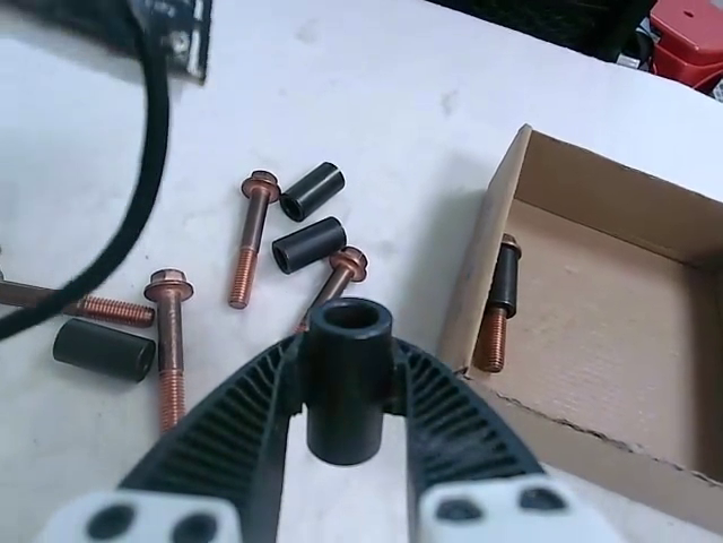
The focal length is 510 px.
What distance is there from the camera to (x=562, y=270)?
289 mm

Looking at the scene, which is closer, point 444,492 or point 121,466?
point 444,492

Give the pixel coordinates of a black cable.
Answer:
(156, 147)

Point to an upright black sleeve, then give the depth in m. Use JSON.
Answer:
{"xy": [349, 338], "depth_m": 0.116}

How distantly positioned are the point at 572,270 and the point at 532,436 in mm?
117

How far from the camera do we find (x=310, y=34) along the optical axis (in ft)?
1.231

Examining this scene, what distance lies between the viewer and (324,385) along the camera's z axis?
12.2 centimetres

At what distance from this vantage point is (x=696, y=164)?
0.373 meters

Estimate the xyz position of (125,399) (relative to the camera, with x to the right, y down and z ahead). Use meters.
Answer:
(-0.101, 0.053, 0.212)

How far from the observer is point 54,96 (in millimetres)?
296

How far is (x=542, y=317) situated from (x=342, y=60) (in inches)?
8.93

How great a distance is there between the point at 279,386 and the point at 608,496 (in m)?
0.185

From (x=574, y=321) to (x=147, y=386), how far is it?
211 millimetres

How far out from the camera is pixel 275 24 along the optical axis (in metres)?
0.374

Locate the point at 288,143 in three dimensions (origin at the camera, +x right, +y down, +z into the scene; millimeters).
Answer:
(-50, -78, 310)

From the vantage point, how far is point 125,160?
280 mm

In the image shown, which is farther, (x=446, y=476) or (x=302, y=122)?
(x=302, y=122)

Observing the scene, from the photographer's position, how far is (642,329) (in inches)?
10.93
